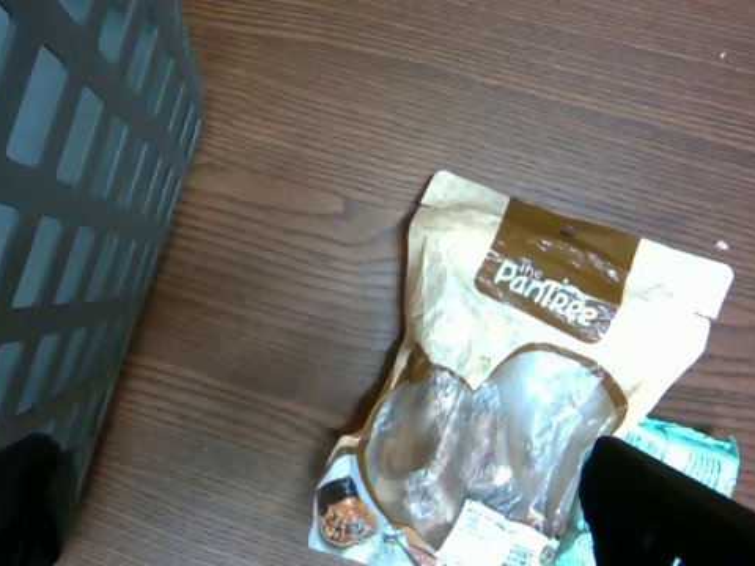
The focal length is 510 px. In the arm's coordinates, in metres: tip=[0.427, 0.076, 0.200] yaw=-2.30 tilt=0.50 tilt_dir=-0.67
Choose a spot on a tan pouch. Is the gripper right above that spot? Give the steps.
Tan pouch: pixel (562, 308)
Going straight down, the gripper lands at: (321, 359)
Offset right in the picture: about 0.129 m
Offset up in the picture: about 0.032 m
Picture right, in the arm's axes = (cos(yaw), sin(yaw)) = (cos(-2.30), sin(-2.30)) = (-0.666, -0.746)
Picture up, in the arm's axes = (-sin(yaw), cos(yaw)) = (0.746, -0.666)
Move = offset right * picture right + offset up * picture up = 0.129 * (-0.666, -0.746) + 0.032 * (0.746, -0.666) = (-0.062, -0.118) m
New position = tip + move = (0.427, 0.076) + (-0.062, -0.118) = (0.365, -0.042) m
Distance to move = sqrt((-0.062)^2 + (-0.118)^2) = 0.133 m
Lined up (within 0.02 m)? 0.133 >= 0.02, so no
